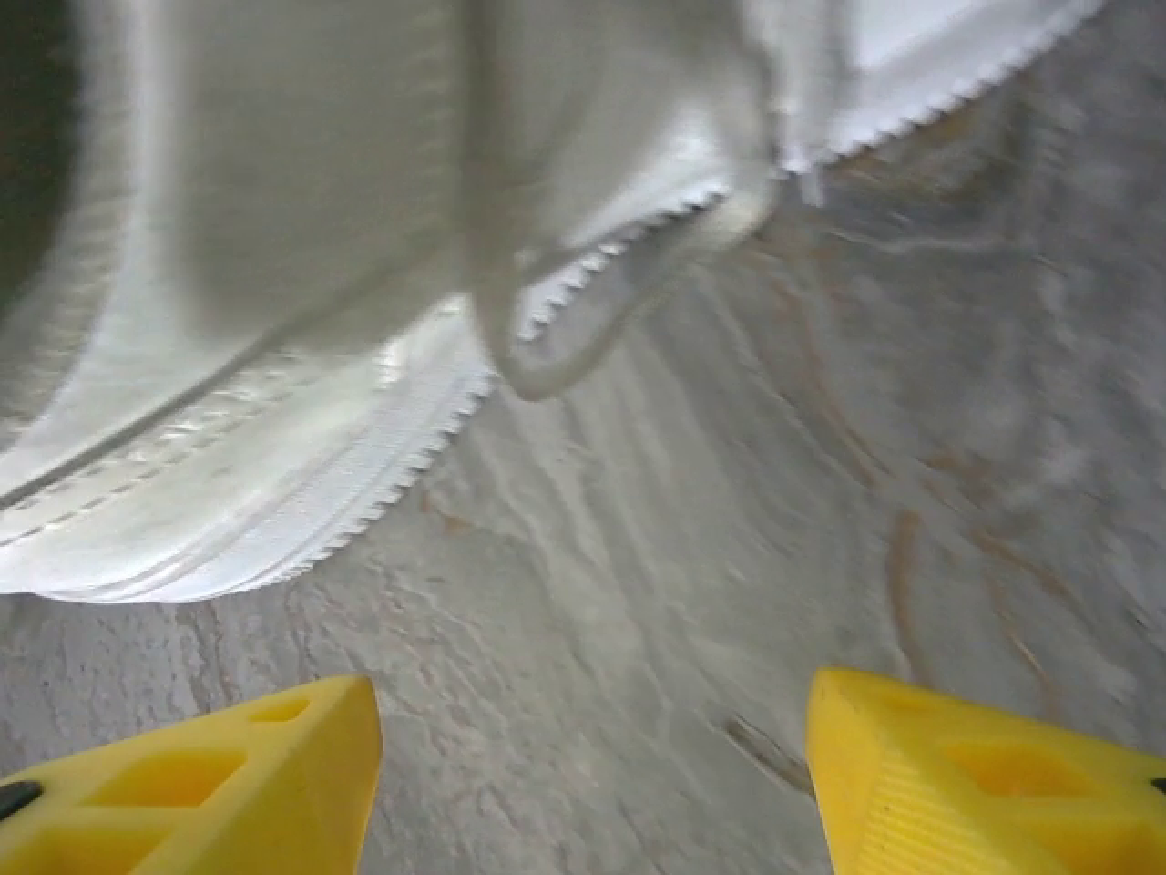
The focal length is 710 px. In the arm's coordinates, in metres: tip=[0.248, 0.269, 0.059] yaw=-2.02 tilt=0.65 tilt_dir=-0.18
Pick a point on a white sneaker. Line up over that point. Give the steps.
White sneaker: at (228, 150)
Where the gripper would land: (638, 665)
Error right in the picture ≈ -0.023 m
Error up in the picture ≈ 0.055 m
Picture right, in the arm's axes = (cos(yaw), sin(yaw)) = (cos(-2.02), sin(-2.02)) = (-0.434, -0.901)
Picture up, in the arm's axes = (-sin(yaw), cos(yaw)) = (0.901, -0.434)
Move = error right × picture right + error up × picture up = -0.023 × (-0.434, -0.901) + 0.055 × (0.901, -0.434) = (0.060, -0.003) m
New position = tip + move = (0.248, 0.269) + (0.060, -0.003) = (0.308, 0.266) m
Distance to move = √(0.060² + (-0.003)²) = 0.060 m
Lined up before moving (within 0.02 m)? 0.060 ≥ 0.02, so no
